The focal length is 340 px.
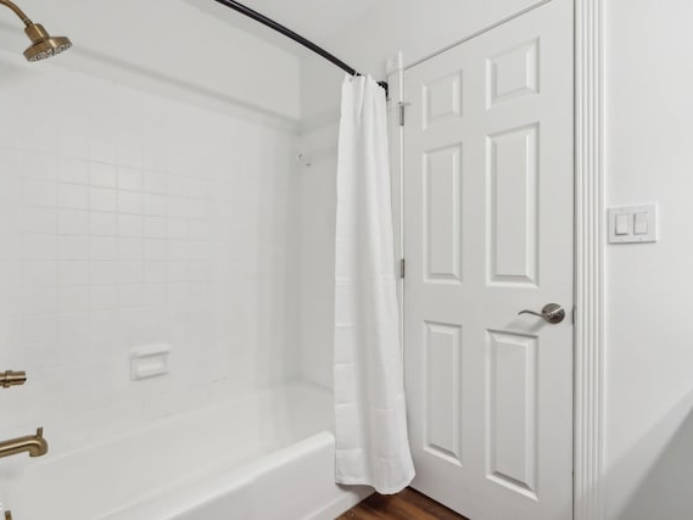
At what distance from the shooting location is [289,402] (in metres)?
2.01

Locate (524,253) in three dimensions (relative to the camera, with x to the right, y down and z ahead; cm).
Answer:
(64, -2, 126)

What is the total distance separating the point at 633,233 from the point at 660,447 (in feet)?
2.07

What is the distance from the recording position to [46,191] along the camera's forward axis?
1333mm

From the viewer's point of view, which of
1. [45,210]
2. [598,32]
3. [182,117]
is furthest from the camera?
[182,117]

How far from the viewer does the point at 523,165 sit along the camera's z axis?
1.26m

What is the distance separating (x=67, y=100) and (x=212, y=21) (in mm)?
849

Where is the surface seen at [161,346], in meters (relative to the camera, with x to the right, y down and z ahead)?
(-0.90, 0.42, 1.63)

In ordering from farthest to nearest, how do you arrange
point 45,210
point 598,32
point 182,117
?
point 182,117 > point 45,210 > point 598,32

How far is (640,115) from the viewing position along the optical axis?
3.45ft

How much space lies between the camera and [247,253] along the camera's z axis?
1.97 metres

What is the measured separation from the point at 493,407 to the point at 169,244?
1.61 metres

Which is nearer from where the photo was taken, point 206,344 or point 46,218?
point 46,218

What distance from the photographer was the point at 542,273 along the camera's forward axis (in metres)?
1.22

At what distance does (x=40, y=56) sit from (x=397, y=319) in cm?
161

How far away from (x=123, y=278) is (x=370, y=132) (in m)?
1.29

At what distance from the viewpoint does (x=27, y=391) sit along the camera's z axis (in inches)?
51.1

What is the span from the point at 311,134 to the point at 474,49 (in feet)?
3.39

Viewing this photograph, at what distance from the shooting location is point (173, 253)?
168 centimetres

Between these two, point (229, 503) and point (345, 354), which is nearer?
point (229, 503)

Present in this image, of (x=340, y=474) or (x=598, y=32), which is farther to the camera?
(x=340, y=474)

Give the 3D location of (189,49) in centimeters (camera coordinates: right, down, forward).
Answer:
(-79, -106, 171)

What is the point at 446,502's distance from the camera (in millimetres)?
1475
